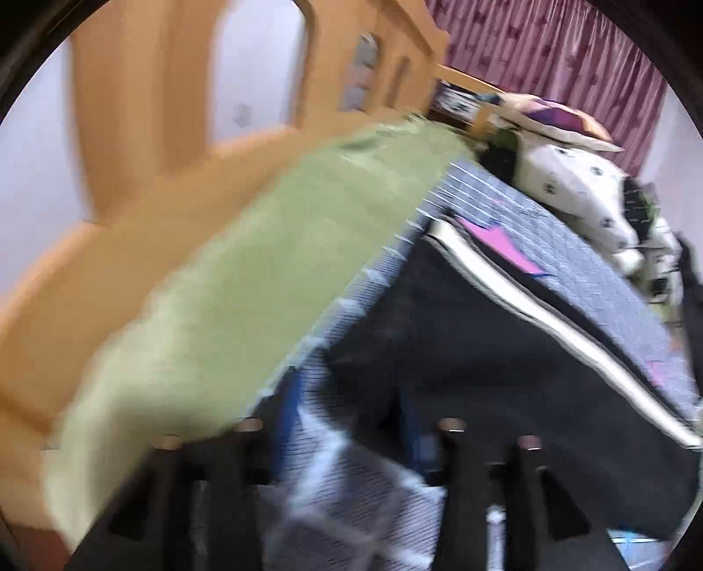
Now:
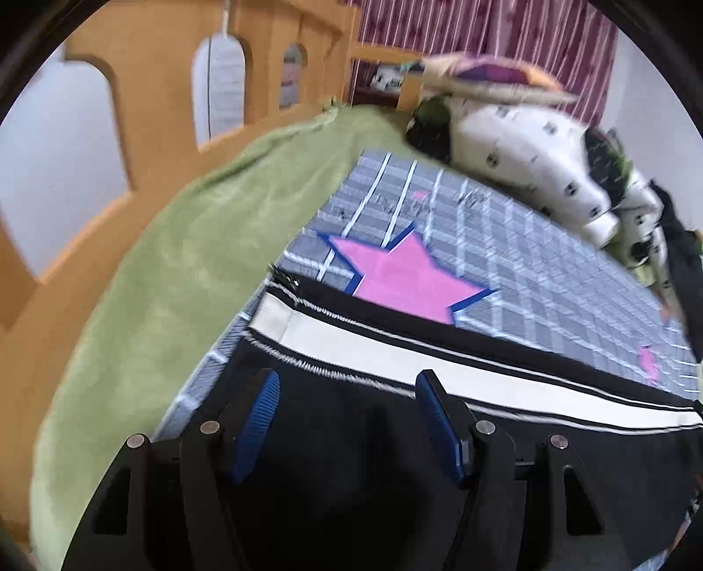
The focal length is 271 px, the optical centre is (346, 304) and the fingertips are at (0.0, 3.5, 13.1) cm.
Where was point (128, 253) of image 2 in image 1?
[286, 172]
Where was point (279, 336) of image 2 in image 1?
[453, 249]
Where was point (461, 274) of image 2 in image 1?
[531, 258]
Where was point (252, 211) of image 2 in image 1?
[381, 176]
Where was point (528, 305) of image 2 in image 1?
[575, 292]
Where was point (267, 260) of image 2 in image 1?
[405, 211]
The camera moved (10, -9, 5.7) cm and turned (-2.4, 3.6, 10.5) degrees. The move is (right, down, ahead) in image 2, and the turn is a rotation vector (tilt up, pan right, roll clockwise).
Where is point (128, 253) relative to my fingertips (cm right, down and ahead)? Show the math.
In image 1: (286, 172)
Lens distortion: too large to triangulate
Depth by eye ≈ 19.9 cm
Right of the camera ≈ -21.6 cm
Down from the camera ≈ -5.1 cm
Offset = (right, down, depth) − fingertips = (-21.6, -5.1, 19.9) − (0.0, 3.5, 13.1) = (-21.6, -8.6, 6.8) cm
Between the fingers? no
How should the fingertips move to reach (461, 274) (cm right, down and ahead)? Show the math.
In image 1: (531, 258)
Lens distortion: too large to triangulate
Depth by eye ≈ 26.6 cm
Right of the camera ≈ 12.0 cm
Down from the camera ≈ -3.2 cm
Offset = (right, down, depth) − fingertips = (12.0, -3.2, 26.6) − (0.0, 3.5, 13.1) = (12.0, -6.7, 13.5) cm
Between the fingers? no
